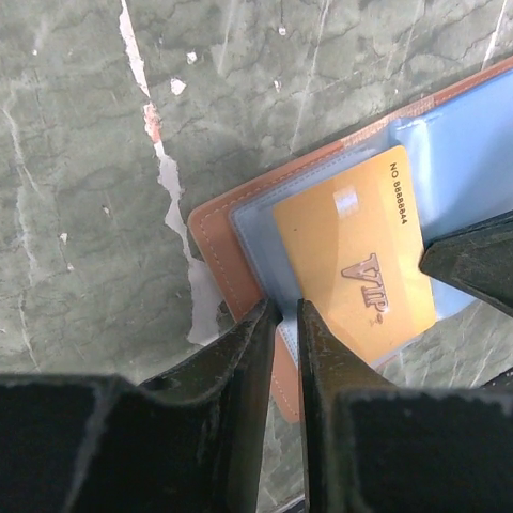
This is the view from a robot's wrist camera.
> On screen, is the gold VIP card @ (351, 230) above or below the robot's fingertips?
Above.
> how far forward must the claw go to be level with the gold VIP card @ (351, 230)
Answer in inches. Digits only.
0.9
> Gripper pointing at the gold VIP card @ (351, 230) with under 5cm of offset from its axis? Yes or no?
Yes.
